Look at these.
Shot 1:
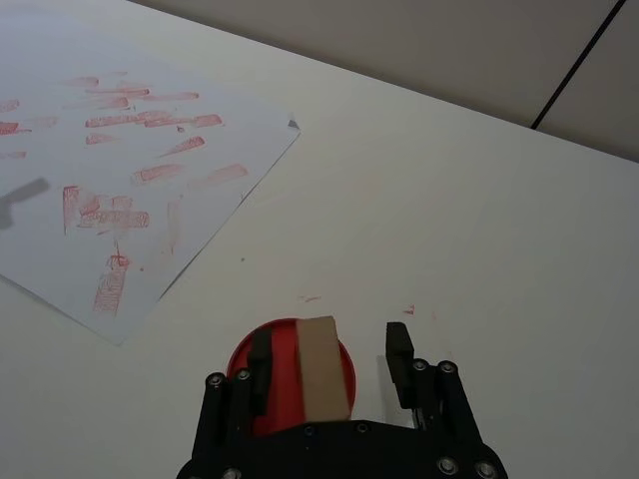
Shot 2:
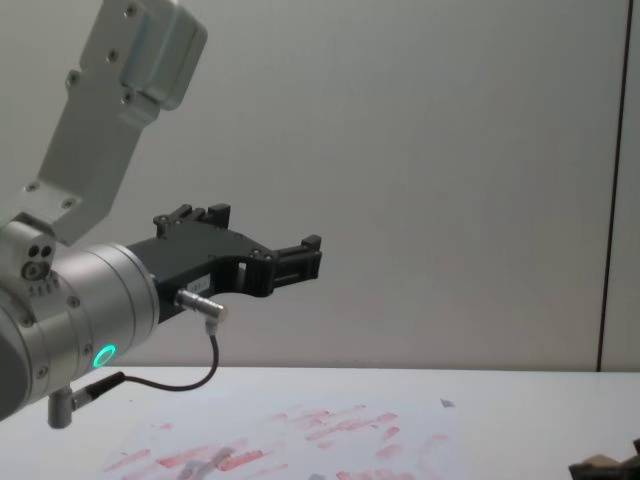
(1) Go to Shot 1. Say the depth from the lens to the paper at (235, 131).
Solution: 30.9 centimeters.
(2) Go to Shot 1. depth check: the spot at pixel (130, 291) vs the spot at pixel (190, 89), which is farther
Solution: The spot at pixel (190, 89).
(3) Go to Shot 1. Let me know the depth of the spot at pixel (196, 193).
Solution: 26.9 centimeters.
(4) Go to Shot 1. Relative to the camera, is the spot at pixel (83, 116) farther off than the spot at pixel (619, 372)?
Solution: Yes.
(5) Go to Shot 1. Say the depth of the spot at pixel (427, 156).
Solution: 31.8 centimeters.
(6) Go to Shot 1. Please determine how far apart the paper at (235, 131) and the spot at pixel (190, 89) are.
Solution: 6.3 centimeters.
